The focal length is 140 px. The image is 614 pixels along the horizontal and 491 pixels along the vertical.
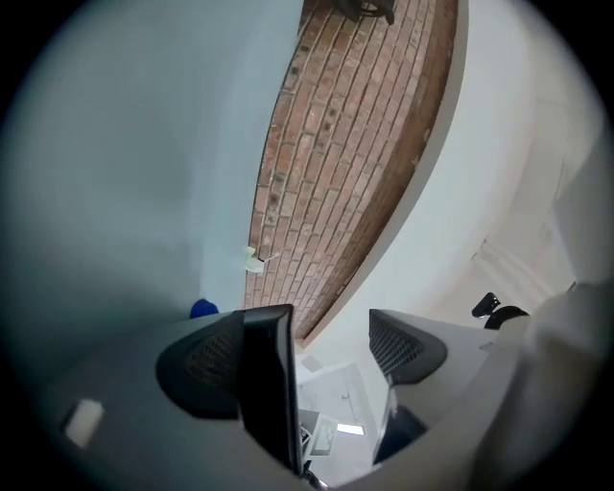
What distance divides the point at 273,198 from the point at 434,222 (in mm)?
841

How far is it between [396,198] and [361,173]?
0.27 m

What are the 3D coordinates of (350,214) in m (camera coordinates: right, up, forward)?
(0.223, 0.149, 0.710)

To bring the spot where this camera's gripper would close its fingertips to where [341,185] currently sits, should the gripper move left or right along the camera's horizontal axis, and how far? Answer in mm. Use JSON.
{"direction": "right", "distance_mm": 147}

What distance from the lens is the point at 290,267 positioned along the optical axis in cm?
85.1

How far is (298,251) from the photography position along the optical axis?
796 mm

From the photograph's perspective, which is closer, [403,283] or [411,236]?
[411,236]

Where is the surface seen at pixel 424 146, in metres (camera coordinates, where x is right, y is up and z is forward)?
(0.604, 0.500, 0.534)

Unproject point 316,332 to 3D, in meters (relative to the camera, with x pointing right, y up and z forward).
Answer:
(0.091, -0.857, 1.265)

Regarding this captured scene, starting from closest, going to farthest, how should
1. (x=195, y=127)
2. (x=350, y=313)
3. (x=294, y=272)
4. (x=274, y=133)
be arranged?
(x=195, y=127), (x=274, y=133), (x=294, y=272), (x=350, y=313)

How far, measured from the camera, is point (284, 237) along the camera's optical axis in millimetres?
727

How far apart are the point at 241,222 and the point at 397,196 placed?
76.7cm

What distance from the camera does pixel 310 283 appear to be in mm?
970

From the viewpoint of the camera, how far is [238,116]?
0.17 m

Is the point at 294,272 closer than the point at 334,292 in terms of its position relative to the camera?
Yes

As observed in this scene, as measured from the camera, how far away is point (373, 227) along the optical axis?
0.78 meters

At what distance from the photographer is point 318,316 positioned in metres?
1.27

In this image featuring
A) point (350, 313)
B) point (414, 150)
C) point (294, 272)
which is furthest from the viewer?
point (350, 313)

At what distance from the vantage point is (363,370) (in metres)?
1.47

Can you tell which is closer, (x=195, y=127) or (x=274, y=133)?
(x=195, y=127)

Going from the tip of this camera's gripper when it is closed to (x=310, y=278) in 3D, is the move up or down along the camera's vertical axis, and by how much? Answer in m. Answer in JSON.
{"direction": "down", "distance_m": 0.180}

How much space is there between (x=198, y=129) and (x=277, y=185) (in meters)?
0.49

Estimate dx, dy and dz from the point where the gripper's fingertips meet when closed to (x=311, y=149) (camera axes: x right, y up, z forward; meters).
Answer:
(0.010, 0.428, 0.403)

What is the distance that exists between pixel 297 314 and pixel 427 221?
1173 mm

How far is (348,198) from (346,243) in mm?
263

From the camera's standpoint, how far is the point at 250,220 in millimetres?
641

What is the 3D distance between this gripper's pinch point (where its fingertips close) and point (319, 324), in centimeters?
131.7
